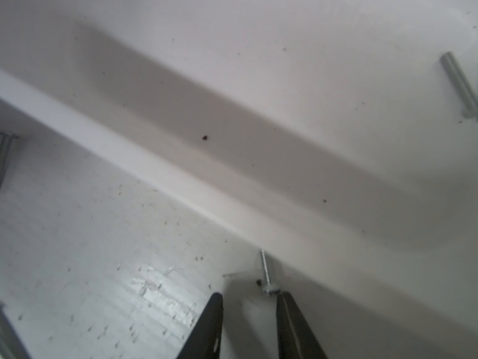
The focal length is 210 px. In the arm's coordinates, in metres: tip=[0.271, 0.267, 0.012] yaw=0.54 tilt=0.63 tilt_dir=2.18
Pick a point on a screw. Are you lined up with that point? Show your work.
Screw: pixel (7, 136)
Spot straight below the gripper: (249, 300)
Gap right in the image ≈ -0.138 m
Gap up in the image ≈ 0.077 m
Image right, in the arm's axes = (cos(yaw), sin(yaw)) = (cos(0.54), sin(0.54)) = (0.858, 0.514)
Image up, in the arm's axes = (-sin(yaw), cos(yaw)) = (-0.514, 0.858)
Move = gap right × image right + gap up × image up = -0.138 × (0.858, 0.514) + 0.077 × (-0.514, 0.858) = (-0.158, -0.005) m
Target = tip + move = (0.271, 0.267) + (-0.158, -0.005) = (0.113, 0.262) m
Length of the move = √((-0.158)² + (-0.005)²) = 0.158 m
Lined up (within 0.02 m)? 0.158 ≥ 0.02, so no
